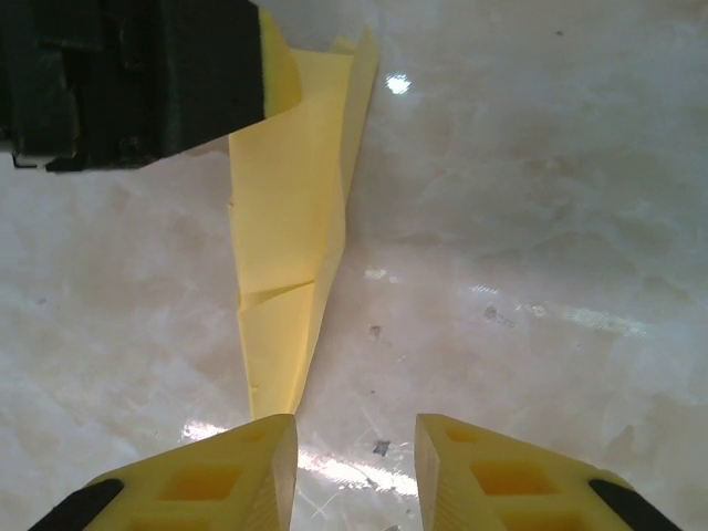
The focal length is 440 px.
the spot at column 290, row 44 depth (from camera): 20.5 cm.
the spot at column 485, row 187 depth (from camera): 19.3 cm.
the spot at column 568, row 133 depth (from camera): 18.8 cm.
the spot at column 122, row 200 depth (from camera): 21.9 cm.
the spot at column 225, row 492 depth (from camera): 7.1 cm.
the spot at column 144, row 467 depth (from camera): 6.8 cm.
